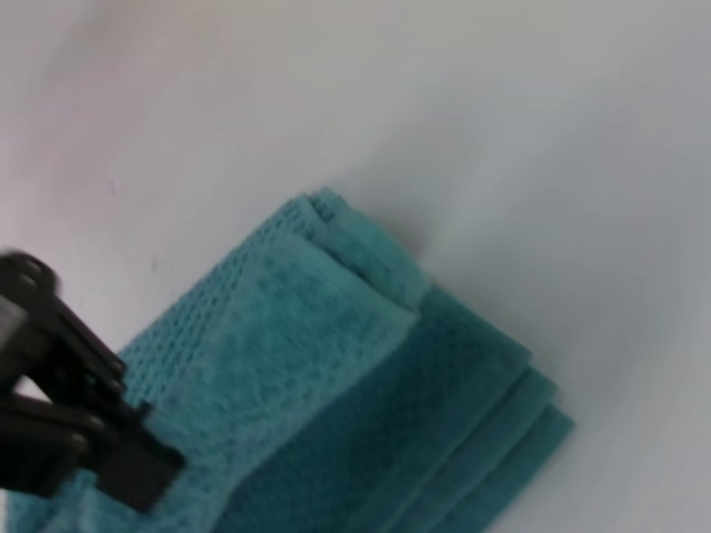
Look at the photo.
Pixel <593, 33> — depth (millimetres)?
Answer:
roughly 328 millimetres
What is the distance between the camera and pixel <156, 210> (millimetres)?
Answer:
roughly 340 millimetres
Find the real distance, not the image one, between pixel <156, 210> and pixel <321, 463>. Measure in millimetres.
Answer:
roughly 145 millimetres
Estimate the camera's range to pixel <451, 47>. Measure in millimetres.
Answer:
roughly 336 millimetres
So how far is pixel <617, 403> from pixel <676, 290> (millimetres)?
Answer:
roughly 56 millimetres
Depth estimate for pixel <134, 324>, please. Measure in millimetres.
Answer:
roughly 331 millimetres
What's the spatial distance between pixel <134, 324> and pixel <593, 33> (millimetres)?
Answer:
roughly 257 millimetres
